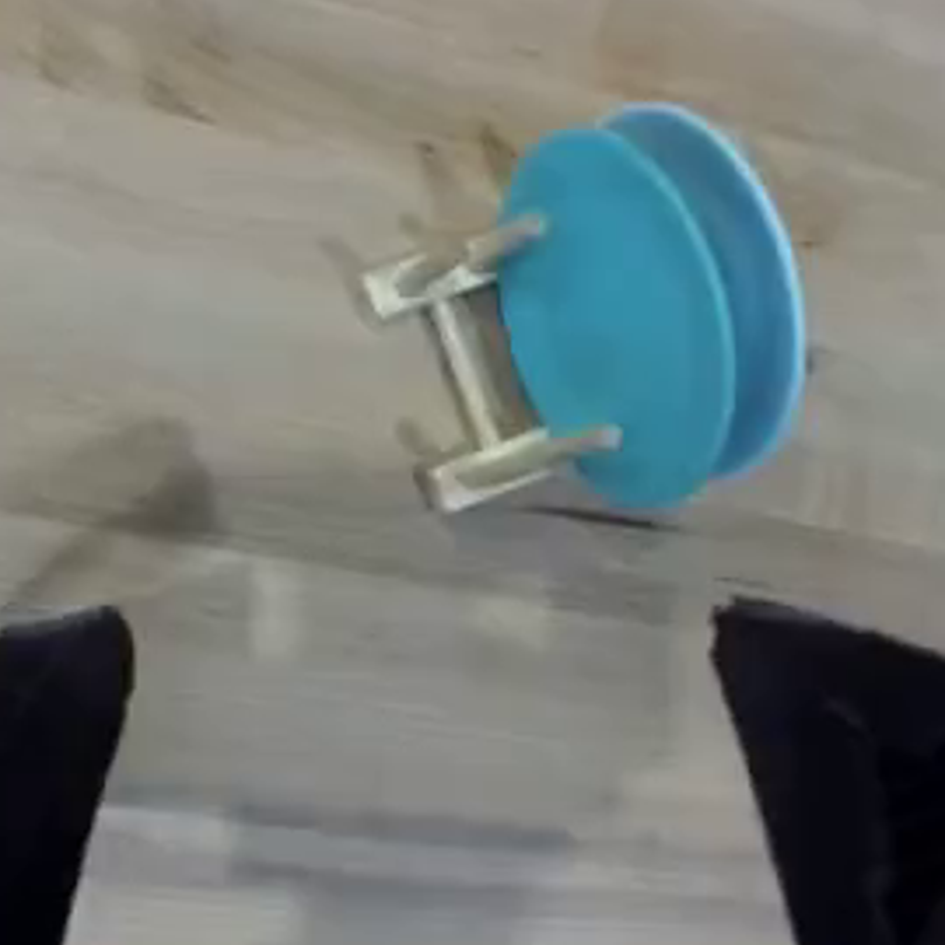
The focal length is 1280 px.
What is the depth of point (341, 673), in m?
0.430
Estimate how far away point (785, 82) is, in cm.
46.9
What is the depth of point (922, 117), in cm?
48.3
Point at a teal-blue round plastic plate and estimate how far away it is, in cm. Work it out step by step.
Pixel: (614, 295)
Edges: (569, 130), (664, 507)
Size in pixels = √((664 - 569)² + (507 - 130)²) = 389 px
True size ≈ 11.2 cm
Distance from the camera = focal length × true size / size in pixels = 1280 × 11.2 / 389 = 36.9 cm
